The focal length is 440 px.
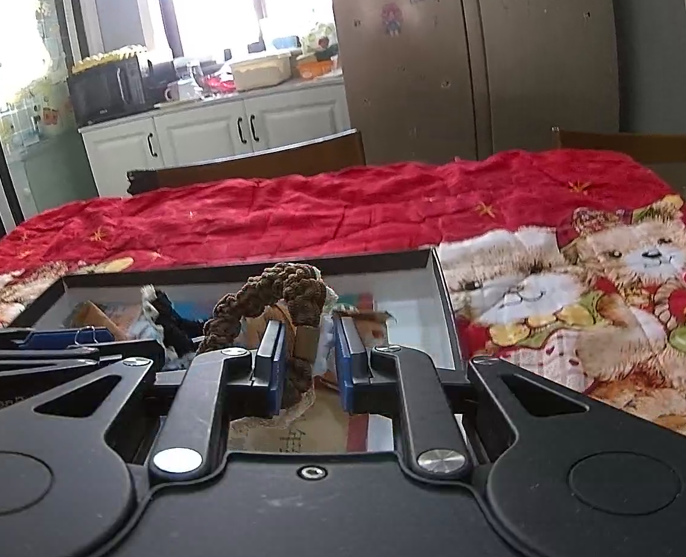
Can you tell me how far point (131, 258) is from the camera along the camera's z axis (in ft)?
1.49

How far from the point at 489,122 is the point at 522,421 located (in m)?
1.38

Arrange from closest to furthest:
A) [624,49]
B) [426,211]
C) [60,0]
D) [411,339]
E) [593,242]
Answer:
[411,339]
[593,242]
[426,211]
[624,49]
[60,0]

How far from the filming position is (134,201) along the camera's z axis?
60.1 centimetres

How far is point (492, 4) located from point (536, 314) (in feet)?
3.95

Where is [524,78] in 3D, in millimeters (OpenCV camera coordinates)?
(567, -591, 1195)

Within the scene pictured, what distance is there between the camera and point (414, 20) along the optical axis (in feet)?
3.80

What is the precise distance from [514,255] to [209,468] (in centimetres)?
33.1

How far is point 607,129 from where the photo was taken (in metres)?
1.23

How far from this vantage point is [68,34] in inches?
71.01

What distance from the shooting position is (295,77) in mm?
1772

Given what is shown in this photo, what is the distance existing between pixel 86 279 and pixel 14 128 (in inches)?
74.47

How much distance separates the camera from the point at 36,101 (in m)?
1.68

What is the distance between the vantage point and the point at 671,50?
880 millimetres

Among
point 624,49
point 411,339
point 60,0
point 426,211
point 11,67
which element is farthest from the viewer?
point 60,0

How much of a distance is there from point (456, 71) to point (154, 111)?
1297mm

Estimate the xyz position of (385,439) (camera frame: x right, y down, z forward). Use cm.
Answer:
(2.1, 8.0, 21.2)

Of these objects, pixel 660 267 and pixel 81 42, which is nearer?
pixel 660 267

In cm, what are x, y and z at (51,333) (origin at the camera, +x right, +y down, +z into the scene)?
(-14.5, 3.2, 19.2)

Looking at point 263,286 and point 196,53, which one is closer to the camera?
point 263,286

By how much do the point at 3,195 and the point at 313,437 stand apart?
201.8 centimetres

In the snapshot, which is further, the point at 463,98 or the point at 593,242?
the point at 463,98

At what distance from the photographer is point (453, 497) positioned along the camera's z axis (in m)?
0.05
